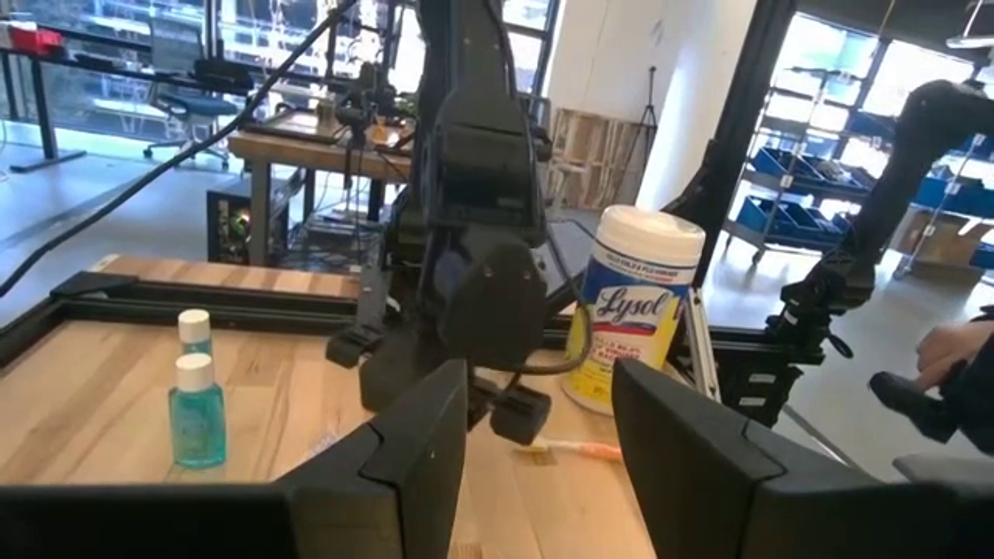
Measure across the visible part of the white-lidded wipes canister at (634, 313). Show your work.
Physical span ~ 10.2 cm
Edges: (582, 296), (676, 327)
Apparent span = sqrt((676 - 582)**2 + (327 - 296)**2) = 99 px
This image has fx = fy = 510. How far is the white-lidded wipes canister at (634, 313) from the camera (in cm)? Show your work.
Depth = focal length * physical span / apparent span = 510 * 10.2 / 99 = 52.5 cm
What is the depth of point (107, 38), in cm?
367.3
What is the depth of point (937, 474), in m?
0.678
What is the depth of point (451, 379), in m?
0.093
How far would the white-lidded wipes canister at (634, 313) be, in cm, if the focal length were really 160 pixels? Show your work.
Depth = focal length * physical span / apparent span = 160 * 10.2 / 99 = 16.5 cm
